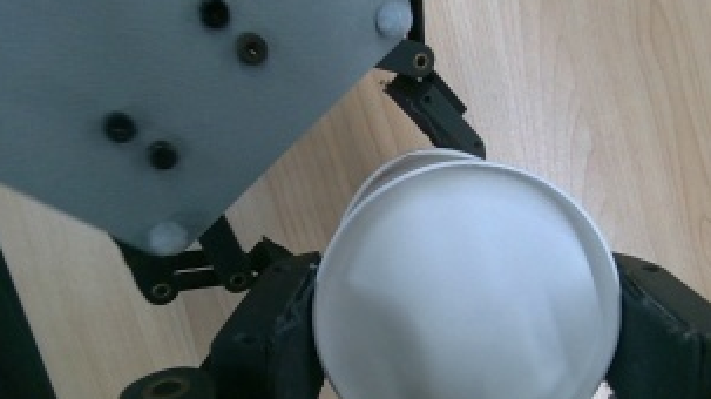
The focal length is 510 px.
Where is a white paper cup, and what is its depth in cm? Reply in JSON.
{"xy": [465, 313], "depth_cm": 8.8}
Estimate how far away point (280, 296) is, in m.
0.083
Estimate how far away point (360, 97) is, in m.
0.276
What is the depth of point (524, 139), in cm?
27.7
